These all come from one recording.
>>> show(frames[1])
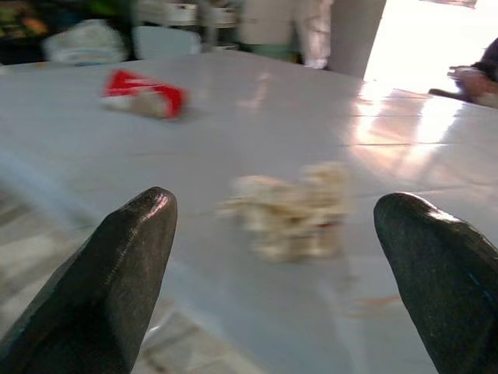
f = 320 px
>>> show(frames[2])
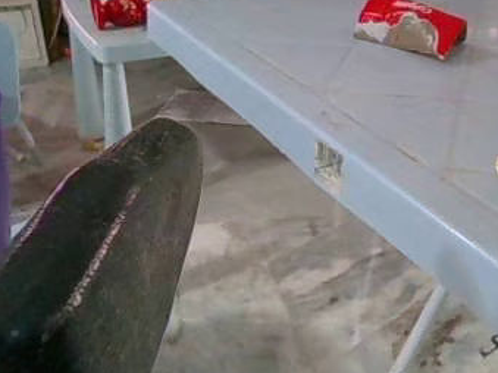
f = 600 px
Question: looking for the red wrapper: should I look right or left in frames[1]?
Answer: Left.

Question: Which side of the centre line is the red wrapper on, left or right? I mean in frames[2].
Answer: Right.

